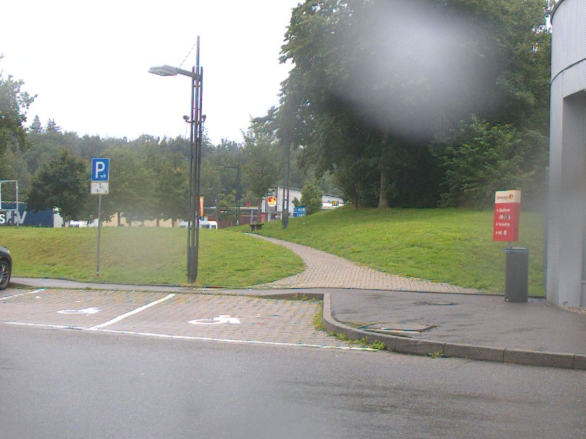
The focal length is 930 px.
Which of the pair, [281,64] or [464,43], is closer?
[464,43]

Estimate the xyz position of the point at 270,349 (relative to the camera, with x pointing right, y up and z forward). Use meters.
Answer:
(-0.29, -1.56, 11.73)

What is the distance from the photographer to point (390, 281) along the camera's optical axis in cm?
2179

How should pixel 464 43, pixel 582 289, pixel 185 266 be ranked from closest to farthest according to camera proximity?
pixel 582 289
pixel 185 266
pixel 464 43

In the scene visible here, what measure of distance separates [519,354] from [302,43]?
33904 millimetres

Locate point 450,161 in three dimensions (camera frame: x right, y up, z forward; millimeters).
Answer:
(7066, 2486, 41977)

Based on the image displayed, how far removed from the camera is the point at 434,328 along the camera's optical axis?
42.0 ft

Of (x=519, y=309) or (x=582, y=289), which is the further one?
(x=582, y=289)

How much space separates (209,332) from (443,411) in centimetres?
667

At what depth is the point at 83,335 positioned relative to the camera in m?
13.4

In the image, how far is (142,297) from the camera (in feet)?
66.4

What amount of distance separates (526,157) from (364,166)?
32.5ft

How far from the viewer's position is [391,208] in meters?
45.9

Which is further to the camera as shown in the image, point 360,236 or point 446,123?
point 446,123

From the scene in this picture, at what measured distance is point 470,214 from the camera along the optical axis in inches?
1524

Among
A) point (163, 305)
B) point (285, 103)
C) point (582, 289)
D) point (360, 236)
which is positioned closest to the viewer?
point (582, 289)

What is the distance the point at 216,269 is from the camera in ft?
82.3

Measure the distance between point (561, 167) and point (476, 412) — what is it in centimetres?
1021

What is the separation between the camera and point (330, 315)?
14440 millimetres

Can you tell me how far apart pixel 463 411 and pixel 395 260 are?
19.1m

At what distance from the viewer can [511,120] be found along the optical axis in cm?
4290

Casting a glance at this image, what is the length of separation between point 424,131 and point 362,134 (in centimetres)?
396

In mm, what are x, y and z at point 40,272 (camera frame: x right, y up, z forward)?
(-7519, -1513, 27651)
